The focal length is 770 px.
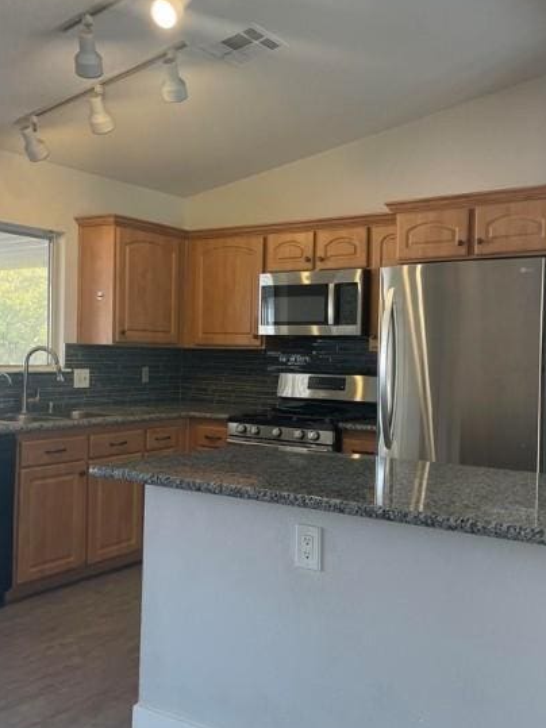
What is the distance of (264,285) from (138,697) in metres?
2.70

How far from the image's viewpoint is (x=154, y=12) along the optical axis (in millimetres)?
2680

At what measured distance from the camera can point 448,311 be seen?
3678 mm

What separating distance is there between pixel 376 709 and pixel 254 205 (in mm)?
3800

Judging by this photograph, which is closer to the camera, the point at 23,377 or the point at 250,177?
the point at 23,377

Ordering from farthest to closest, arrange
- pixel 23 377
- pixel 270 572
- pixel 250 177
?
pixel 250 177 → pixel 23 377 → pixel 270 572

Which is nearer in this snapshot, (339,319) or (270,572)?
(270,572)

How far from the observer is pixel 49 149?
4.39 metres

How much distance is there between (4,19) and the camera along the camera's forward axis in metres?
3.07

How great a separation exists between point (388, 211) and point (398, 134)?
1.71 ft

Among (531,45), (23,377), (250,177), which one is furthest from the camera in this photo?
(250,177)

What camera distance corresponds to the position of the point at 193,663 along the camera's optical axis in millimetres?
2334

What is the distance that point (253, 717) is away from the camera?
7.26 ft

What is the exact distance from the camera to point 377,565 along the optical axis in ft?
6.59

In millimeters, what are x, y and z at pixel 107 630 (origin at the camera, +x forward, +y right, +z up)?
(3427, -738, -1188)

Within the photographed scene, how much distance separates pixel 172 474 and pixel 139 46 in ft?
6.86

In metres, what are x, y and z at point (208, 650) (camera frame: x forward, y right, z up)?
(2.30, -0.19, -0.86)

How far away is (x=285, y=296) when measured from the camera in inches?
185

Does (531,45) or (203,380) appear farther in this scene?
(203,380)

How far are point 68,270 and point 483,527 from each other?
142 inches

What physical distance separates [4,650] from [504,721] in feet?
7.17

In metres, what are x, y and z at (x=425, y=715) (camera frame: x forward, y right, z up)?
(1.93, 0.38, -0.89)

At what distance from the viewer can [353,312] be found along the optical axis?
4447mm
